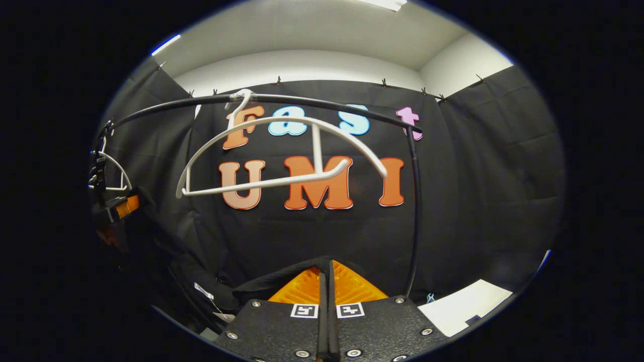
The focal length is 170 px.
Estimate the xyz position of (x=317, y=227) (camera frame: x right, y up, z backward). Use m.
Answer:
(-0.036, -0.276, -0.882)

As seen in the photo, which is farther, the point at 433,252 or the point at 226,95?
the point at 433,252

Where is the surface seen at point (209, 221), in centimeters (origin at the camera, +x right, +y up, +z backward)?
(-80.6, -29.8, -89.6)

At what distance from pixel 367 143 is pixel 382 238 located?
2.121 feet

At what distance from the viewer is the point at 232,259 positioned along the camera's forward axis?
86.4 centimetres

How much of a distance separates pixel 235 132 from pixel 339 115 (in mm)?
694

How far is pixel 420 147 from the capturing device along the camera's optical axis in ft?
2.972

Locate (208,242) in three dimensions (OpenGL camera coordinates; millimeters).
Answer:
(-811, -460, -854)

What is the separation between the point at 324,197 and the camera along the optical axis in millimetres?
896

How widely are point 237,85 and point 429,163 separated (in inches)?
68.56

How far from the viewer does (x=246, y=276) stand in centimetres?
85.4

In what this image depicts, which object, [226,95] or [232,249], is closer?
[226,95]

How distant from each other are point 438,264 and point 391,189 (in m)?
0.766

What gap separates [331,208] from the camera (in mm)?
890

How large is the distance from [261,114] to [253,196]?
60.3 cm

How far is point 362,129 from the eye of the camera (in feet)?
3.008

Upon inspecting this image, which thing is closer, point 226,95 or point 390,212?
point 226,95

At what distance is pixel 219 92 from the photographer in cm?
97.4

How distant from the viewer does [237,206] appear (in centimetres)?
89.1

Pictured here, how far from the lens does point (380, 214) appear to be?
87.7 cm

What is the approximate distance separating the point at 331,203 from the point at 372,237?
335mm
